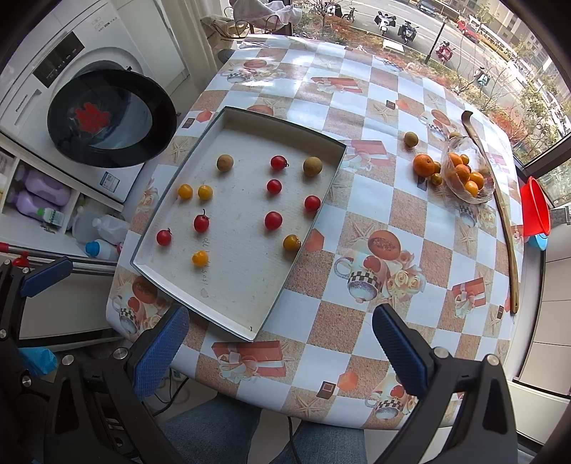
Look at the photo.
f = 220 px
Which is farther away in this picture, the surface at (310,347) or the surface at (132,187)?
surface at (132,187)

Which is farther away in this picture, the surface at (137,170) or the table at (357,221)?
surface at (137,170)

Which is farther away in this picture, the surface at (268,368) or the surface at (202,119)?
surface at (202,119)

